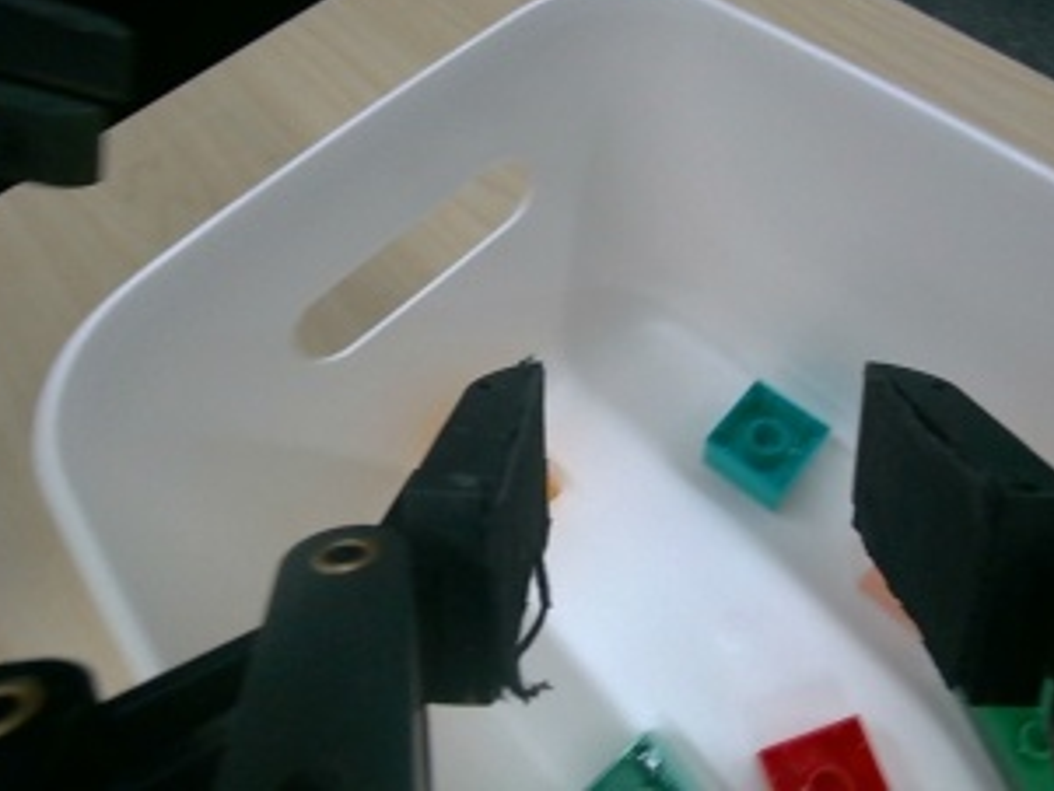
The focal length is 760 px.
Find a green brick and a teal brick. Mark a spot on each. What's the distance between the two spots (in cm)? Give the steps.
Green brick: at (1020, 740), depth ≈ 21.2 cm
Teal brick: at (768, 442), depth ≈ 26.5 cm
Offset across the image ≈ 10.0 cm
Depth offset = 26.5 − 21.2 = 5.3 cm
Distance = √(offset across the image² + depth offset²) = √(10.0² + 5.3²) = 11.3 cm
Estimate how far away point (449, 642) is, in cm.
7.3
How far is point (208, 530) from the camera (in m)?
0.184
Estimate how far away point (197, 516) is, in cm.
18.2
